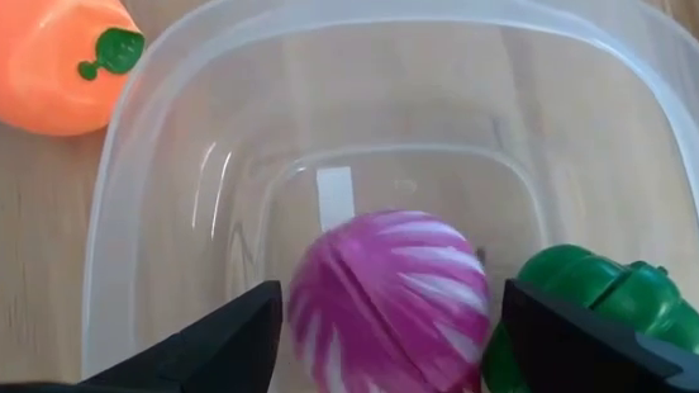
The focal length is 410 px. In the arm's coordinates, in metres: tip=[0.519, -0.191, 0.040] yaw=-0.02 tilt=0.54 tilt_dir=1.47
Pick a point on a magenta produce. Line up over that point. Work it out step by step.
Magenta produce: pixel (389, 308)
Going straight down, the gripper lands at: (400, 299)
Error right in the image: about -0.007 m
Error up in the image: about -0.002 m
Image right, in the arm's axes = (cos(yaw), sin(yaw)) = (cos(-0.02), sin(-0.02)) = (1.000, -0.020)
Image up, in the arm's axes = (-sin(yaw), cos(yaw)) = (0.020, 1.000)
Move = error right * image right + error up * image up = -0.007 * (1.000, -0.020) + (-0.002) * (0.020, 1.000) = (-0.007, -0.002) m
Goal = tip + move = (0.519, -0.191) + (-0.007, -0.002) = (0.512, -0.193) m
Length of the move = sqrt((-0.007)^2 + (-0.002)^2) = 0.007 m
Lined up before moving (within 0.02 m)? 0.007 < 0.02, so yes
